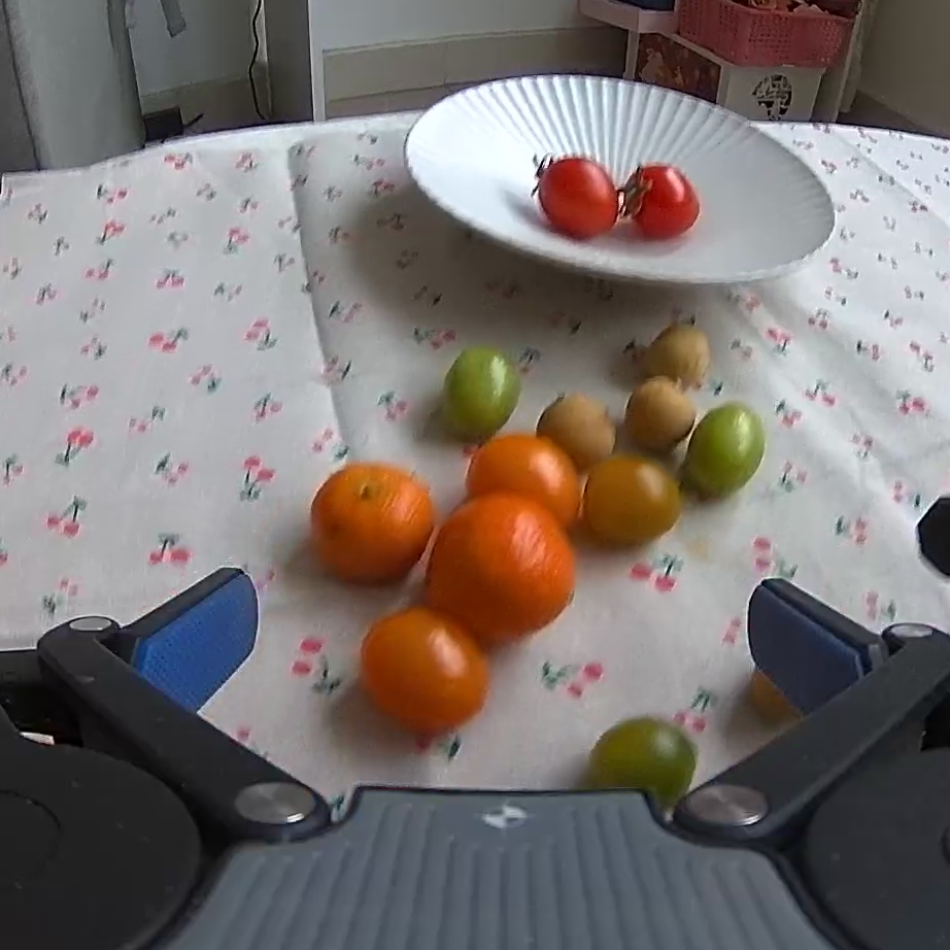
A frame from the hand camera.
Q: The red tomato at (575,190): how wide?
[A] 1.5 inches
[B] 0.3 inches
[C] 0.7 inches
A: A
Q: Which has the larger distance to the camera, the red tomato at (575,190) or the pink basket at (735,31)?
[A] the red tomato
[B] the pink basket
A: B
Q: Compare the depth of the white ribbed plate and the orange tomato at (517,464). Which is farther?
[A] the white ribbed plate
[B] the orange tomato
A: A
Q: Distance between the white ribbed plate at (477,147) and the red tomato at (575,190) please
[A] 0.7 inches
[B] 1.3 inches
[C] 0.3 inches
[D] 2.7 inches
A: D
